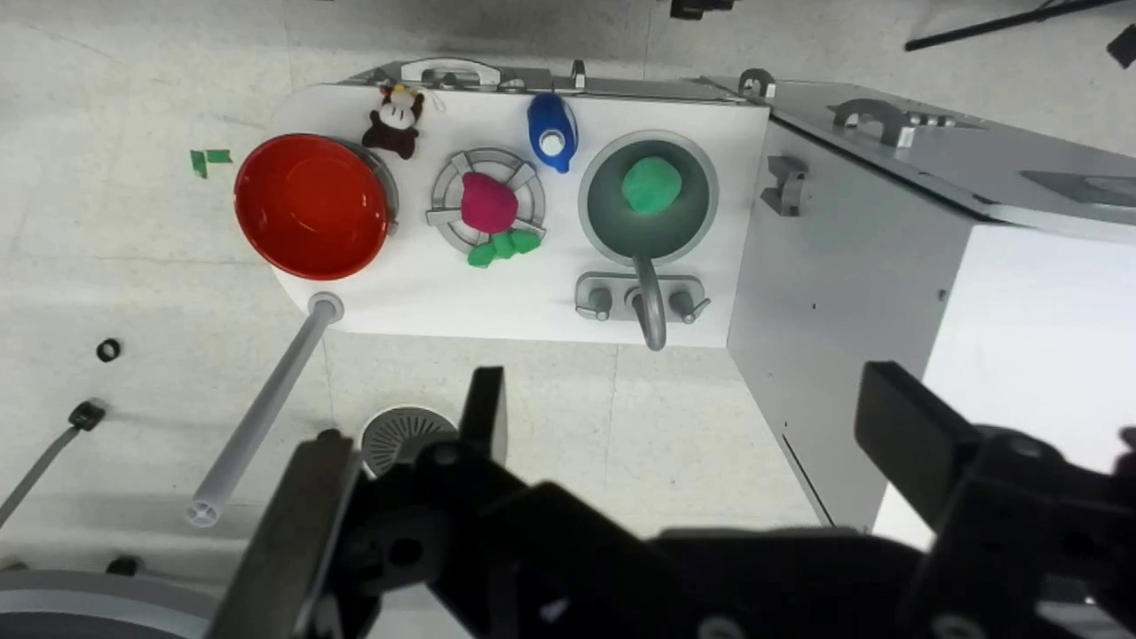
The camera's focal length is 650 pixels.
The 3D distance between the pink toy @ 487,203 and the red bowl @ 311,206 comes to 20.9 cm.
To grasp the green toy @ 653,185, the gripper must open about 6.4 cm.
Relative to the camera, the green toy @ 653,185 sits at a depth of 72.8 cm.
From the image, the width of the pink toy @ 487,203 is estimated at 6.1 cm.
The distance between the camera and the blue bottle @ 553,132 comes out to 66.5 cm.
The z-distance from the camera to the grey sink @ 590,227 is 76.2 cm.
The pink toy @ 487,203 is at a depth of 69.9 cm.
